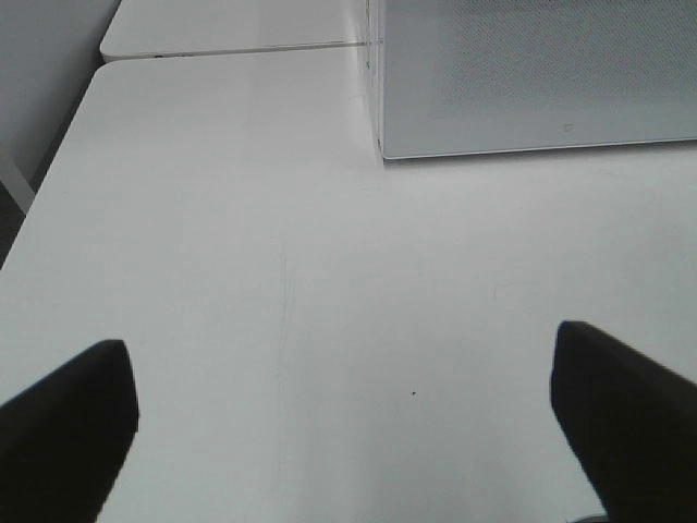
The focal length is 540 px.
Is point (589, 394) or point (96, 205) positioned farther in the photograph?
point (96, 205)

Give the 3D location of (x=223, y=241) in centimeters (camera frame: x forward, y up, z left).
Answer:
(48.9, -0.3, 11.1)

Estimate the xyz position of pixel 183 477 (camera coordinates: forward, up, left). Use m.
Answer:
(0.351, -0.155, 0.106)

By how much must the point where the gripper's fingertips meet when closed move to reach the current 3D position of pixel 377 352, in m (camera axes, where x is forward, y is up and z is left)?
(0.284, -0.055, -0.023)

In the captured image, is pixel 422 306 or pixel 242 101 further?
pixel 242 101

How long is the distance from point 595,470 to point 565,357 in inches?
0.87

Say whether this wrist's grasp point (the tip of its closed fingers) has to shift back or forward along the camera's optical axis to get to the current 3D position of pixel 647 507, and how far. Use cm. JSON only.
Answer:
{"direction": "back", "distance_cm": 3.1}

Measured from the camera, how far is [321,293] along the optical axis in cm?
44.3

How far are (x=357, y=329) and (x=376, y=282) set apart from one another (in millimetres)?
48

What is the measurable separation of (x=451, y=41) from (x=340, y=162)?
169 mm

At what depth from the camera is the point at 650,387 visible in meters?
0.089

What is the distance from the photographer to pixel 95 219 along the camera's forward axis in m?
0.516

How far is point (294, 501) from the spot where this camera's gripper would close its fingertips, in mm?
256

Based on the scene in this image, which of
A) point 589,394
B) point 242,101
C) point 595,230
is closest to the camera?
point 589,394

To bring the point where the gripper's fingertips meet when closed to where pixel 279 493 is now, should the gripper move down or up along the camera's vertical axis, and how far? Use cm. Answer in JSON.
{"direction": "down", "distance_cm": 12.9}

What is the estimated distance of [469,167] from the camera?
0.536m

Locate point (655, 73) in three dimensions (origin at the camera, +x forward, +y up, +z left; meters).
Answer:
(0.471, 0.142, -0.268)

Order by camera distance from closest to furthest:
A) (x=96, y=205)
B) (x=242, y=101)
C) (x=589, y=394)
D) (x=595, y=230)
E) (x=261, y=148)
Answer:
(x=589, y=394)
(x=595, y=230)
(x=96, y=205)
(x=261, y=148)
(x=242, y=101)

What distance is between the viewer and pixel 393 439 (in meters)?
0.360

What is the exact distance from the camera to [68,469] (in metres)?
0.095

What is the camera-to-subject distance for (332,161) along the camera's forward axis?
0.554 m

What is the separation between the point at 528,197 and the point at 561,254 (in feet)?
0.232

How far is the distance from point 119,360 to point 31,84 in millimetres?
620

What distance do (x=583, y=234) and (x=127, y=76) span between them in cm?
56.2

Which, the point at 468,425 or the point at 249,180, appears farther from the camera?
the point at 249,180

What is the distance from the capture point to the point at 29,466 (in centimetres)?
8.4

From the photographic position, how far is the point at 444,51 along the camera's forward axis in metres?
0.442
